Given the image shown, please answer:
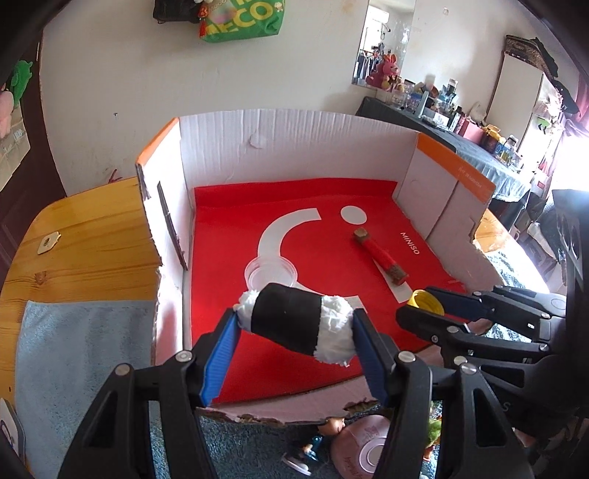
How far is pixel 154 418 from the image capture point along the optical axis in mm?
100

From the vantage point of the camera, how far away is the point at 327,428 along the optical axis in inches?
4.13

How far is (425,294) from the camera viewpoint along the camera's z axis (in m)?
0.151

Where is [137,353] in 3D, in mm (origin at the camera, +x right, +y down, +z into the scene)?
(-119, 74, 129)

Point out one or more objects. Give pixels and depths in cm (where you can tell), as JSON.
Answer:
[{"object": "light blue cloth", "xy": [81, 350]}, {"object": "white cardboard box", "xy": [295, 140], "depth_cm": 21.4}, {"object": "red mat", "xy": [228, 206], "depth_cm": 24.0}, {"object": "wooden table", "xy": [92, 228]}]

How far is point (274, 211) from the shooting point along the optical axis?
0.806 feet

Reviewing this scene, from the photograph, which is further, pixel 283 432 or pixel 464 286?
pixel 464 286

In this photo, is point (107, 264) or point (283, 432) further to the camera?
point (107, 264)

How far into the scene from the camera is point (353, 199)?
27.8 cm

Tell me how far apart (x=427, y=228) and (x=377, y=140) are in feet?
0.404

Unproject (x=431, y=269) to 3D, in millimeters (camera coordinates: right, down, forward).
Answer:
(148, 15, 213)

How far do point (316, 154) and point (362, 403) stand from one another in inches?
9.14

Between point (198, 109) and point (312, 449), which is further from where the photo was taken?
point (198, 109)

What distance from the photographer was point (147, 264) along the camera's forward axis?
0.188 m

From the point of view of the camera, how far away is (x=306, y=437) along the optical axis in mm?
110

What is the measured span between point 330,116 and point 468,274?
22.2cm

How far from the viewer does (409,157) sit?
249 mm

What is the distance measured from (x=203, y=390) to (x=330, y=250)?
17.7cm
